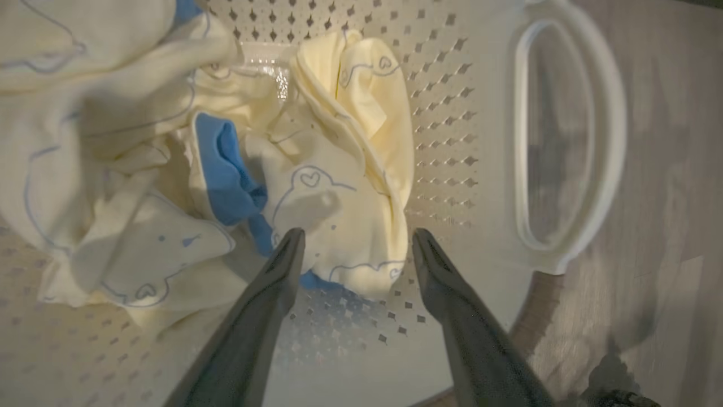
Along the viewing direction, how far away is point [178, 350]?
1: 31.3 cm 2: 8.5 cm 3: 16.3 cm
3

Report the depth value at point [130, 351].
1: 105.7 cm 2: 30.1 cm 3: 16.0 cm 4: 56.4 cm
3

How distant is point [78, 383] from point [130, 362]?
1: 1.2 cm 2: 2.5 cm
2

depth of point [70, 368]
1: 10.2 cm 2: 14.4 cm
2

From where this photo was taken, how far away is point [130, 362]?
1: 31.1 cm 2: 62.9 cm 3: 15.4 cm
3

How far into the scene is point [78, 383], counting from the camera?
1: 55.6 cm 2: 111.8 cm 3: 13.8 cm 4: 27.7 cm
3

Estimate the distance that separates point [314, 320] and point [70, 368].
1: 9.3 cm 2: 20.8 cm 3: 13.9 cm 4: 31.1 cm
3

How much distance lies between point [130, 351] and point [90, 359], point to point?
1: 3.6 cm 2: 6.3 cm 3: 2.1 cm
3

